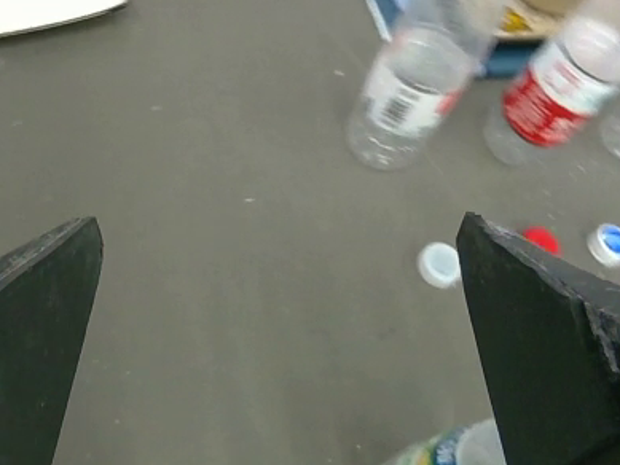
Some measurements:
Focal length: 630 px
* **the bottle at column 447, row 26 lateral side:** right
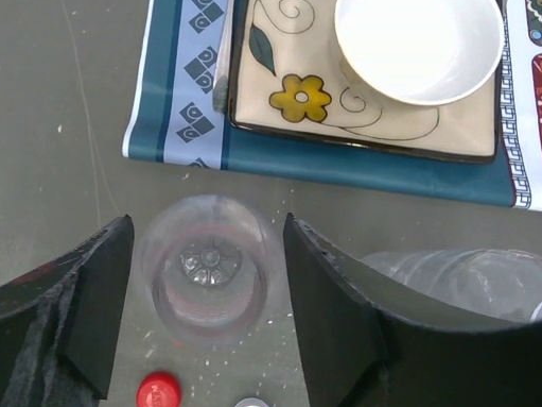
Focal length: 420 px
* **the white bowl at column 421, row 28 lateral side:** right
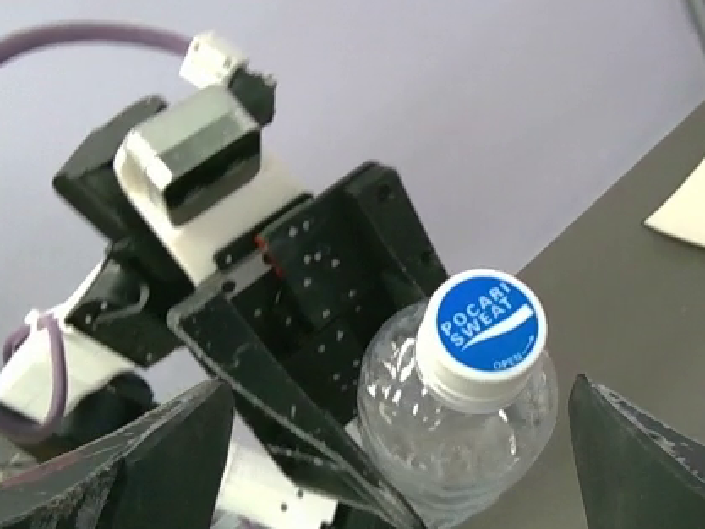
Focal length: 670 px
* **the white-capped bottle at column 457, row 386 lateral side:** right
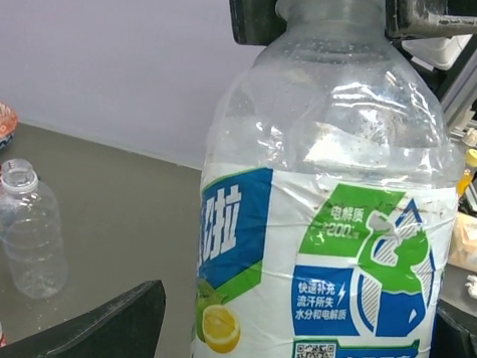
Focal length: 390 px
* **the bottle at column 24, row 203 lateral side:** left
